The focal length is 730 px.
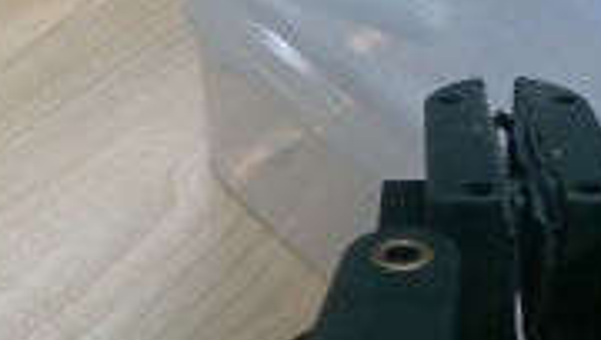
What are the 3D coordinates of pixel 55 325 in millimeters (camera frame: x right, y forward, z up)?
(-80, 265, -52)

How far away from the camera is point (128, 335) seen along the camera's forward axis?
264mm

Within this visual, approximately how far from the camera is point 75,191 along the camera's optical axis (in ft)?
0.95

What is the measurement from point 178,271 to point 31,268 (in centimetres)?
4.8

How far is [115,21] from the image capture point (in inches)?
12.98

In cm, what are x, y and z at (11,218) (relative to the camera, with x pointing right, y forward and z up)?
(-10.0, 28.3, -1.7)

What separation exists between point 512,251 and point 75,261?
216mm

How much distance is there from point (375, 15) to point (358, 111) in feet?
0.08

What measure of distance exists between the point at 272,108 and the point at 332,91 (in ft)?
0.14

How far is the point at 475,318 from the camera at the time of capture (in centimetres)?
8.2

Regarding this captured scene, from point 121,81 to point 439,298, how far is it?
0.868ft

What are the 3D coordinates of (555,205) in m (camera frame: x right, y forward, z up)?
(0.031, 0.083, -0.004)

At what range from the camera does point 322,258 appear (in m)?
0.27

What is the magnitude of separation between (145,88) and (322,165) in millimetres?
120

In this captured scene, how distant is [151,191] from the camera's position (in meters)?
0.29

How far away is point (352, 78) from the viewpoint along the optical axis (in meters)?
0.18

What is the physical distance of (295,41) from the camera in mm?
186

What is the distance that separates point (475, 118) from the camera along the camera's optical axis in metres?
0.10
